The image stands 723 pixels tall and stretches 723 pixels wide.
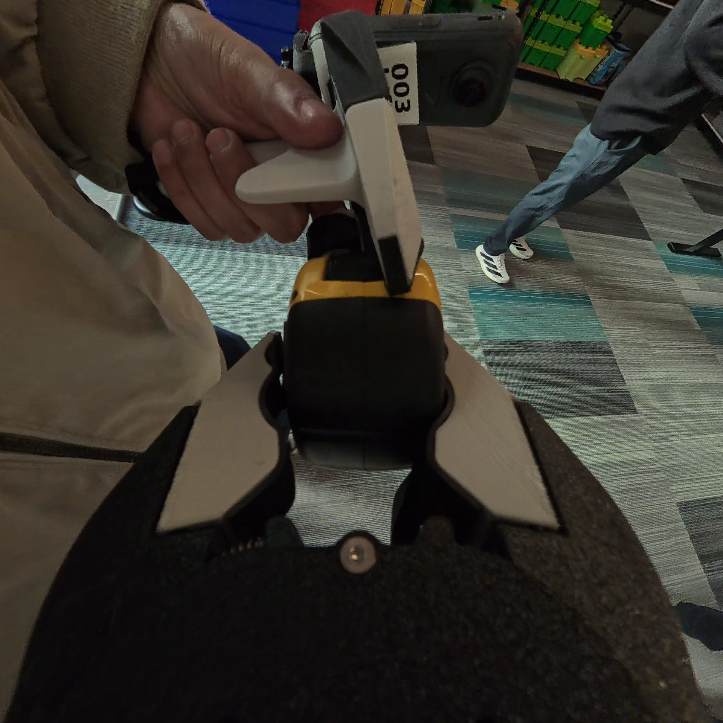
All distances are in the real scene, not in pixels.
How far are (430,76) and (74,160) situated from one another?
0.211m

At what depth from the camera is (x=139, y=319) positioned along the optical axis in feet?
0.662

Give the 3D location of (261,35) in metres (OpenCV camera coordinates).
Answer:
(-0.448, -1.465, 1.365)

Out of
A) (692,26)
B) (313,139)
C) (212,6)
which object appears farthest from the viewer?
(212,6)

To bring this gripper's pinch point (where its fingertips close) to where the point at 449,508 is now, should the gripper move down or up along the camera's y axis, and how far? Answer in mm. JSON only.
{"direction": "down", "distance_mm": 49}

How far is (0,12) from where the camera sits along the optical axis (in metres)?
0.127

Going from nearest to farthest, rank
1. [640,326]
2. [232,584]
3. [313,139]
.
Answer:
[232,584] → [313,139] → [640,326]

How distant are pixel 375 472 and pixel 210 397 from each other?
4.232 ft

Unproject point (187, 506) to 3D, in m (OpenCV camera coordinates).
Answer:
(-0.036, 0.030, 0.063)

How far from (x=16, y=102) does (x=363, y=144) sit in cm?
18.4

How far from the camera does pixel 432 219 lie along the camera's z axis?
197.4 cm

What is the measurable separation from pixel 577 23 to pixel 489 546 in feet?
14.805

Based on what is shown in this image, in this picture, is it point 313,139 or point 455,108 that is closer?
point 313,139

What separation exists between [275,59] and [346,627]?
208.9 centimetres

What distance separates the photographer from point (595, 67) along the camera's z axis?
3.069m

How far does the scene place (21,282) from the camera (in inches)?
5.42

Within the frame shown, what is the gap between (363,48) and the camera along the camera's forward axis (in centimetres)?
10.3

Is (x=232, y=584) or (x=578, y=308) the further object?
(x=578, y=308)

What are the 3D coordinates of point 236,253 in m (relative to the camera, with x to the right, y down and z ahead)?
(-0.635, -0.549, 1.538)

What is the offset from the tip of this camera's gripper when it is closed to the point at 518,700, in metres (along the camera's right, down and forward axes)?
(0.020, 0.057, -0.115)

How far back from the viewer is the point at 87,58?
0.140 meters

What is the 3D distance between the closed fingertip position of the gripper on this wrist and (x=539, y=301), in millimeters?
2131

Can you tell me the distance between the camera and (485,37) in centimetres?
15.1

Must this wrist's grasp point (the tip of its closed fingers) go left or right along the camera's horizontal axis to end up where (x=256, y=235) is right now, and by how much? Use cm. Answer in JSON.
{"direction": "left", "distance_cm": 6.0}

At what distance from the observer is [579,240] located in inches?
89.06

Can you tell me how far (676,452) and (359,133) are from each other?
2.480 metres

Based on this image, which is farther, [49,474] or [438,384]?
[49,474]
